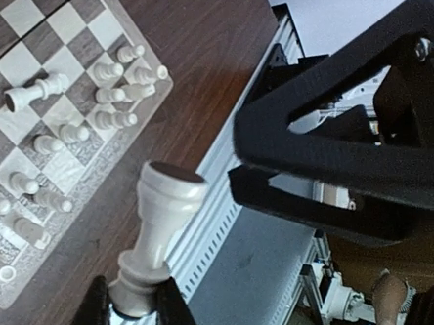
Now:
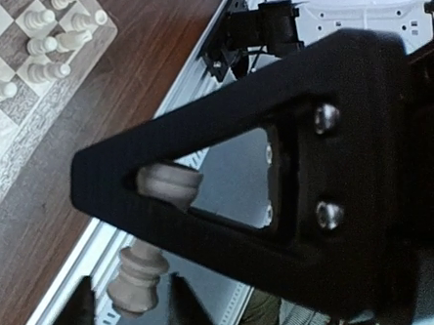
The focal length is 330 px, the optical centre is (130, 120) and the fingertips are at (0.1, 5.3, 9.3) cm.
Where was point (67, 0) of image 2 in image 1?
[133, 55]
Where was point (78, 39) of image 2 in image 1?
[143, 92]
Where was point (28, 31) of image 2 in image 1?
[97, 82]
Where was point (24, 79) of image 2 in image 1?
[92, 125]
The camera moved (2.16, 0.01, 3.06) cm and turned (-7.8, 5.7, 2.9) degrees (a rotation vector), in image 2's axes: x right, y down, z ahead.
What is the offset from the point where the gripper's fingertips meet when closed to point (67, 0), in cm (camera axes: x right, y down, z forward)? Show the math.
Match in image 1: (133, 55)
Lens distortion: too large to triangulate
Depth by eye ≈ 25.7 cm
Right of the camera ≈ -5.2 cm
Down from the camera ≈ -10.0 cm
Offset = (right, down, depth) − fingertips = (-5.2, -10.0, 25.7) − (0.1, 5.3, 9.3) = (-5.3, -15.3, 16.4) cm
Between the fingers? no
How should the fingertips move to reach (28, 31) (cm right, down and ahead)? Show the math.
Match in image 1: (97, 82)
Lens distortion: too large to triangulate
Depth by eye ≈ 25.5 cm
Right of the camera ≈ -8.4 cm
Down from the camera ≈ -7.3 cm
Offset = (right, down, depth) − fingertips = (-8.4, -7.3, 25.5) − (0.1, 5.3, 9.3) = (-8.5, -12.6, 16.2) cm
Between the fingers? no
